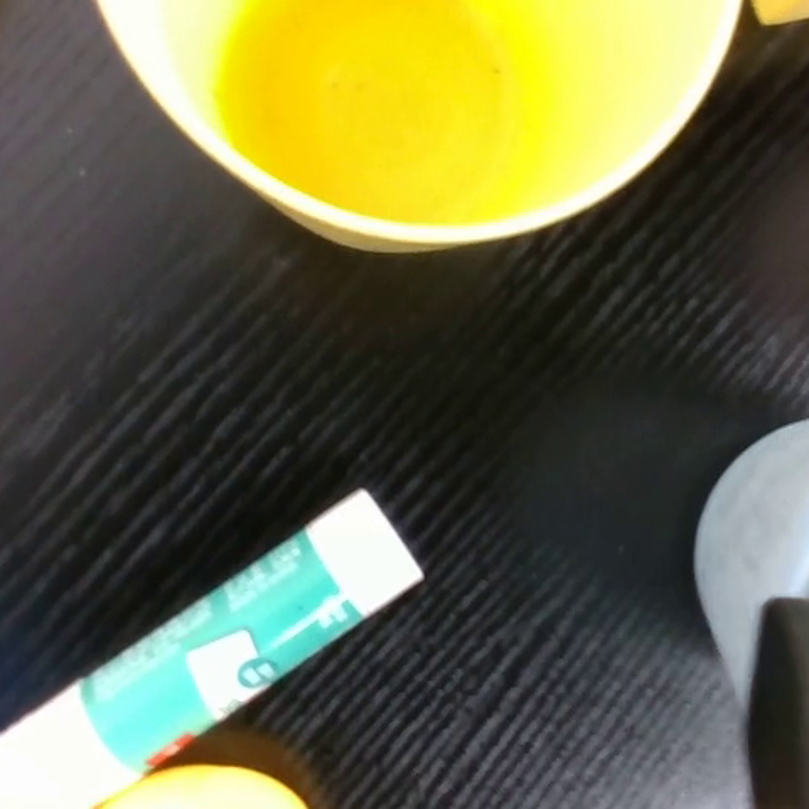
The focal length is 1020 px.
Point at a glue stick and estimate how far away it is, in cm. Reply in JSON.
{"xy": [86, 745], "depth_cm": 18.0}
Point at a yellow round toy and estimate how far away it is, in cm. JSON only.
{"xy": [196, 779], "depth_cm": 18.7}
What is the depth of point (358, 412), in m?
0.211
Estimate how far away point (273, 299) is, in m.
0.211
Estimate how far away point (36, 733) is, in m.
0.182
